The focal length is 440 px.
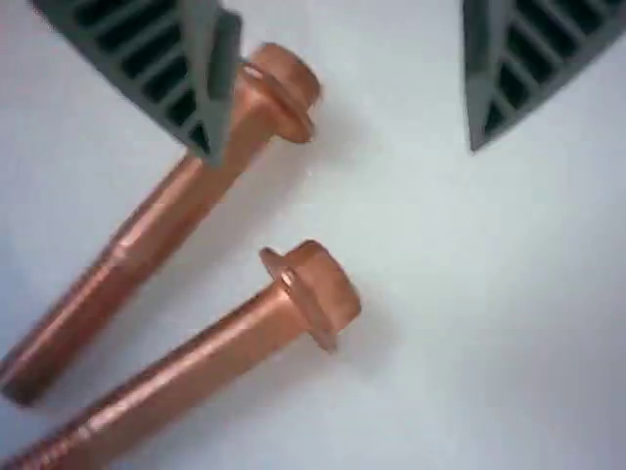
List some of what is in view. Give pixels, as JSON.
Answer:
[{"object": "copper hex-head bolt", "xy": [147, 235]}]

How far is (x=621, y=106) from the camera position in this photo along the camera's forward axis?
15.5cm
